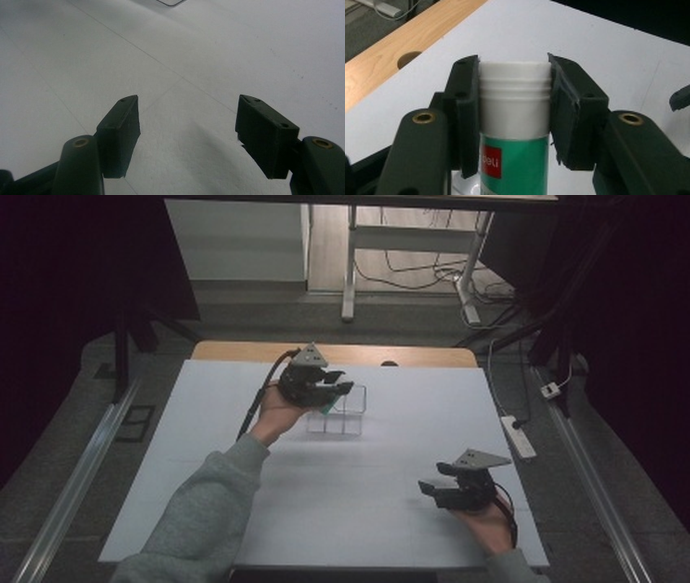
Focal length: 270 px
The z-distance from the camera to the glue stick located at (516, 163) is 97 mm.
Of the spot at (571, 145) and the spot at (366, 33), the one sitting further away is the spot at (366, 33).
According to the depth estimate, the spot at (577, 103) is 80 mm from the camera.
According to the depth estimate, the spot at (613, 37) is 442 mm from the camera.
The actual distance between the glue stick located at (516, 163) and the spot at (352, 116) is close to 283 mm.
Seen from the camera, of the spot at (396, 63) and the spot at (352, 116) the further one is the spot at (396, 63).
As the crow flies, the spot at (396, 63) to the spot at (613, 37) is 345 mm.
